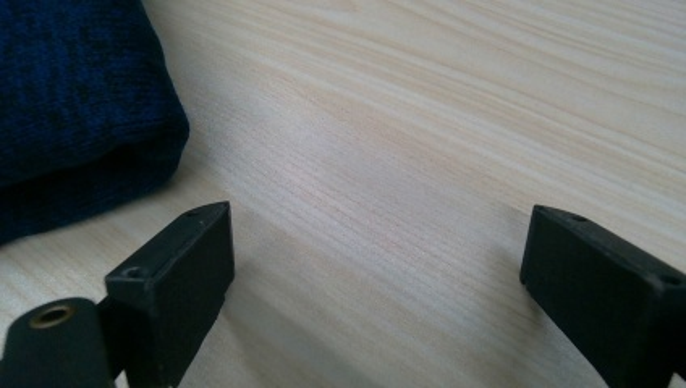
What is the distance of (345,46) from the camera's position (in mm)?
149

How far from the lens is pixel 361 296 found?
100mm

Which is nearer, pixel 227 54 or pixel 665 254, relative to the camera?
pixel 665 254

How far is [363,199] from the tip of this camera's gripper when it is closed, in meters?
0.006

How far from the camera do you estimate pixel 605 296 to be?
0.064 meters

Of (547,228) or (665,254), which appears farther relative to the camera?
(665,254)

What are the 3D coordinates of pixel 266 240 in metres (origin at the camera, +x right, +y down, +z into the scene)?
(-0.023, 0.014, 0.108)

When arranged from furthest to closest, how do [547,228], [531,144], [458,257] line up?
[531,144] > [458,257] > [547,228]

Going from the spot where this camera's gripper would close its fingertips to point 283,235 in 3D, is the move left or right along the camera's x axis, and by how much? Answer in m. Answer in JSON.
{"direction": "left", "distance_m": 0.027}

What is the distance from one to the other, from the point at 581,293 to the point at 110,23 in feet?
0.471

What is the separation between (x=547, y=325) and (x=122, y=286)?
103 millimetres

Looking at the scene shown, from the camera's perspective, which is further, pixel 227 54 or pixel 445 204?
pixel 227 54

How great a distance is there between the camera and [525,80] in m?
0.141

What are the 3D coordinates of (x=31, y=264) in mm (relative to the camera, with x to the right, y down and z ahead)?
(-92, 21, 104)

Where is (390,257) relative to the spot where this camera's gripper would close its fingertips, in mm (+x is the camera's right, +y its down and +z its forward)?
(6, 13, -7)

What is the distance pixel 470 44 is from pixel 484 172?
0.065 metres

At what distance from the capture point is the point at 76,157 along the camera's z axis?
9.7 centimetres

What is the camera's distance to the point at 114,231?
109mm

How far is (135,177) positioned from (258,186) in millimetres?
40

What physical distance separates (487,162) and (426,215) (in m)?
0.031

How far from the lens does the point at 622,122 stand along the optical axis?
13.1cm

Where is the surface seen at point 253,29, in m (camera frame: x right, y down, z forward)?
(-0.039, -0.072, 0.153)

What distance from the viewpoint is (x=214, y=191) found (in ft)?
0.380

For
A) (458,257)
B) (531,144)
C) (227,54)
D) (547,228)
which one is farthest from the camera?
(227,54)

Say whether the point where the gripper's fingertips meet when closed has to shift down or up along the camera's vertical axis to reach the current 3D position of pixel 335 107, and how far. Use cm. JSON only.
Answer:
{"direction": "up", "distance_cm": 3.9}

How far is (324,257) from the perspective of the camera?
0.105 meters

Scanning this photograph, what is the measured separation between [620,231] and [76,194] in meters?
0.173
